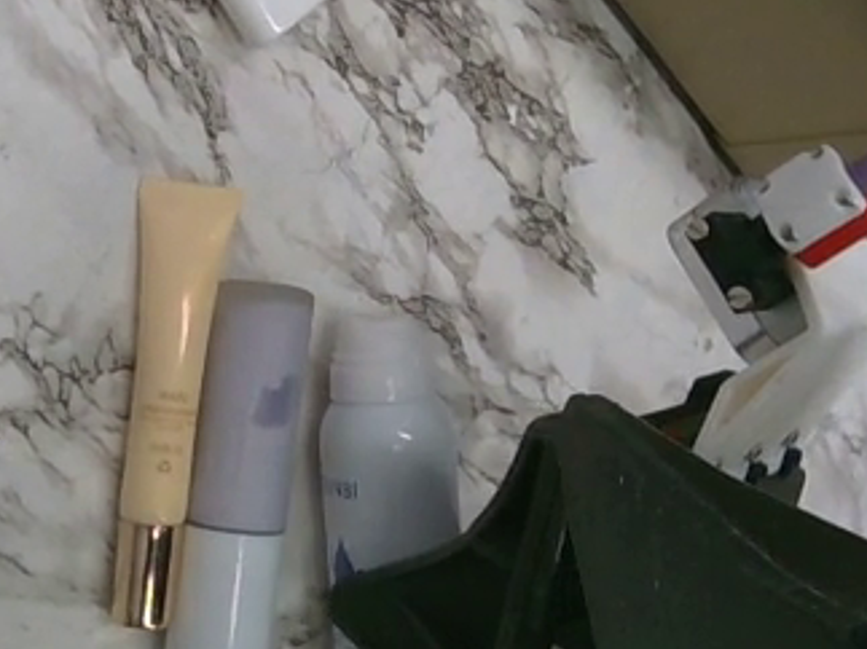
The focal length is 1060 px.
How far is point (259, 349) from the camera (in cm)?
30.1
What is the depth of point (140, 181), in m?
0.305
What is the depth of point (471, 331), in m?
0.404
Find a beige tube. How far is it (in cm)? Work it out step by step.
Location: (183, 218)
Endpoints: (161, 629), (191, 185)
Size in the image = sqrt((191 - 161)^2 + (629 - 185)^2) = 445 px
True size: about 12.6 cm
Depth = focal length * true size / size in the image = 1060 * 12.6 / 445 = 30.0 cm
